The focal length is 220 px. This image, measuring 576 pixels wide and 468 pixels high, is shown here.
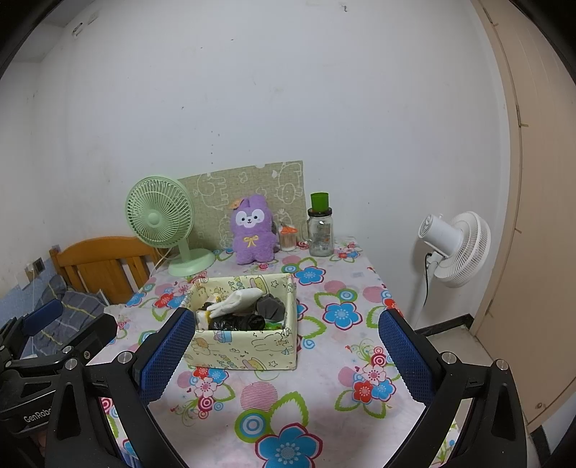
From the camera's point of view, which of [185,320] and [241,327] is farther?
[241,327]

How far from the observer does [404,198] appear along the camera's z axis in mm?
732

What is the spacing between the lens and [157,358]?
6.8 cm

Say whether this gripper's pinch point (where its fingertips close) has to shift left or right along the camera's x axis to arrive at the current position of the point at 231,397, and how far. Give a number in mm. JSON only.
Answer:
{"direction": "left", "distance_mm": 85}

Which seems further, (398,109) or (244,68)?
(398,109)

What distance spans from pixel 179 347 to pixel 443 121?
992mm

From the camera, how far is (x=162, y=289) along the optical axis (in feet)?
1.896

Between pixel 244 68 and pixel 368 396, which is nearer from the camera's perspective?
pixel 368 396

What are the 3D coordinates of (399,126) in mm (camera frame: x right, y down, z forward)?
(402, -426, 624)

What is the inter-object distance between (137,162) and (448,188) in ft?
4.051

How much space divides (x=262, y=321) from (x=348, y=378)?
0.165 metres

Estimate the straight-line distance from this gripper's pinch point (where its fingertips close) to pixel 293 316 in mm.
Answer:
219

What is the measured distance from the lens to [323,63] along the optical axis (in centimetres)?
54.0

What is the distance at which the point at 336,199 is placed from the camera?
0.740 meters

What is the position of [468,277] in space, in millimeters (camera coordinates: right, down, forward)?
(593, 101, 537)

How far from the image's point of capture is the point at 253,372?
1.053ft

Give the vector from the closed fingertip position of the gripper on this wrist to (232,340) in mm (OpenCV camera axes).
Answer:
(-77, 95, 156)

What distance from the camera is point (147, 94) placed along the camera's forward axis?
0.553 metres

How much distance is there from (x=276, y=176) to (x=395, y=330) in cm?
68.3

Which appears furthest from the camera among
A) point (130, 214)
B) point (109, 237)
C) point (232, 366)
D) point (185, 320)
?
point (109, 237)

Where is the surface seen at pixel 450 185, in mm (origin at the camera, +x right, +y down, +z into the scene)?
(675, -251, 701)

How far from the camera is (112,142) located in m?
0.614

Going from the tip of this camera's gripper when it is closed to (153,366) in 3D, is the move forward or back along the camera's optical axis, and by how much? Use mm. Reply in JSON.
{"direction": "back", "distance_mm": 64}

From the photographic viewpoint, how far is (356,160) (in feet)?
2.243

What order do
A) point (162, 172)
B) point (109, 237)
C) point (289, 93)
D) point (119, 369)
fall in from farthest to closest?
point (109, 237)
point (162, 172)
point (289, 93)
point (119, 369)

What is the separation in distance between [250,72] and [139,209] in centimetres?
55.2

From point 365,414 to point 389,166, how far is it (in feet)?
2.417
